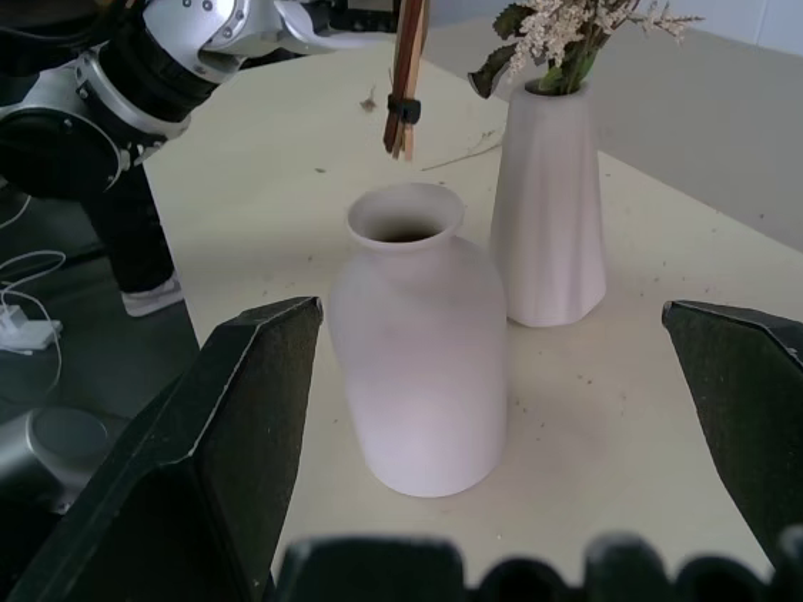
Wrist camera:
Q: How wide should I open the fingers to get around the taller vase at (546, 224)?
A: The real-world width of the taller vase at (546, 224) is close to 0.060 metres.
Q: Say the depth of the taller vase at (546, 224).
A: The taller vase at (546, 224) appears at a camera distance of 0.321 metres.
